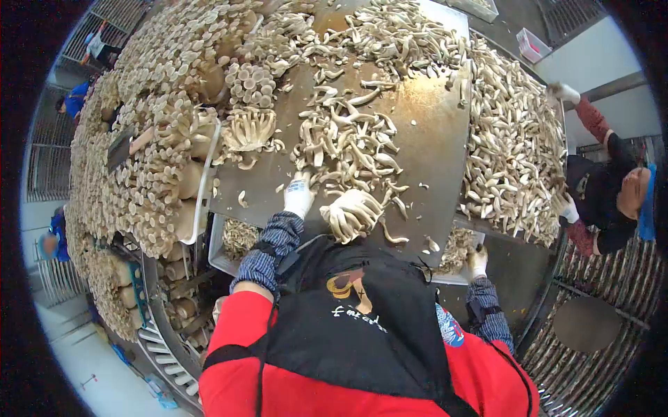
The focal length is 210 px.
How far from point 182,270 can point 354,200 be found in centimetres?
138.8

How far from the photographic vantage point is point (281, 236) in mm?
473

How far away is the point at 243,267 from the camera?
0.371m

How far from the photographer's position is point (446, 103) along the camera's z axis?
0.616 m

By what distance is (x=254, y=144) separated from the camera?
566 millimetres

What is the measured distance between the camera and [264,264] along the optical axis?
1.327 feet

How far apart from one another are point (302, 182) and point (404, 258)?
400mm

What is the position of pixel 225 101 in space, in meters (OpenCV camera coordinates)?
(-0.424, -0.377, 0.593)

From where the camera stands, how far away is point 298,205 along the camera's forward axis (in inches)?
22.40

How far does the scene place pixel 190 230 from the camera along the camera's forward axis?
618 mm

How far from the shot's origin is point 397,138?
634 millimetres

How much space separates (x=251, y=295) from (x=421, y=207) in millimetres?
541

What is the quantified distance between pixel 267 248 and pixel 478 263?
0.570 meters

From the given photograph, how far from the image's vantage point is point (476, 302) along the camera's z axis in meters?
0.437

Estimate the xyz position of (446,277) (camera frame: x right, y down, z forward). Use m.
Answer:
(0.739, 0.512, 1.387)

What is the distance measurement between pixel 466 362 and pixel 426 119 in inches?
26.34

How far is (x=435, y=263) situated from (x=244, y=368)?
65.0 centimetres

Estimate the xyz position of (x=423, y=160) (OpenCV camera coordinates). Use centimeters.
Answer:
(24.9, -15.3, 64.0)
